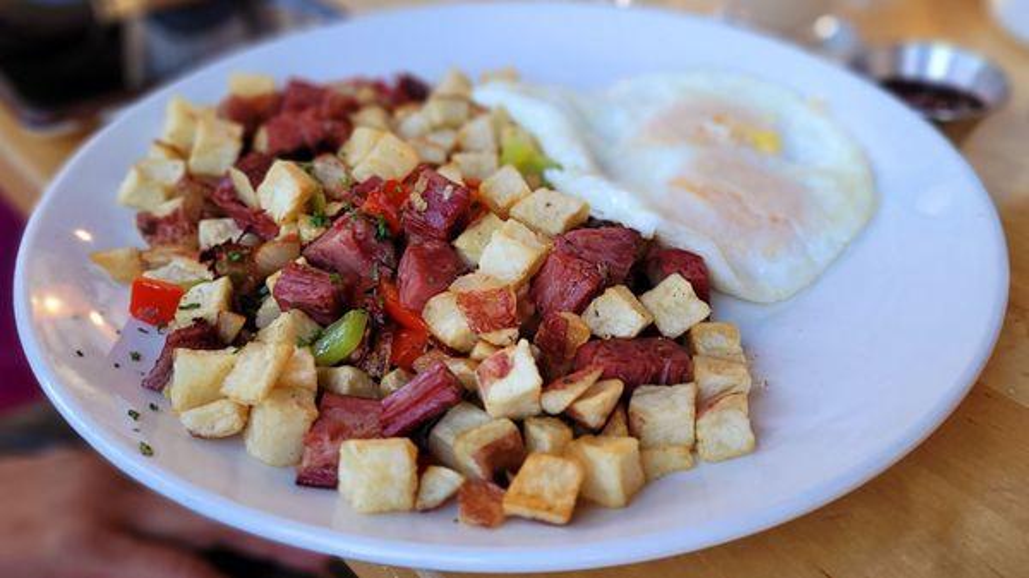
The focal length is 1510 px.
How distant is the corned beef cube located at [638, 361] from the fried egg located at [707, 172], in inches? About 3.8 in.
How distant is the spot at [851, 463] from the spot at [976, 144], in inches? About 7.7 in.
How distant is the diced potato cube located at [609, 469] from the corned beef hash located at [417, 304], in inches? About 3.0 in.
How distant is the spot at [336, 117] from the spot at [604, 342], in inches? About 5.4 in.
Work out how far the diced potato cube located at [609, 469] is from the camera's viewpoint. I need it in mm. About 352 mm.
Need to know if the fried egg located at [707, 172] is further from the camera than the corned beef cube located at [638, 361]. Yes.
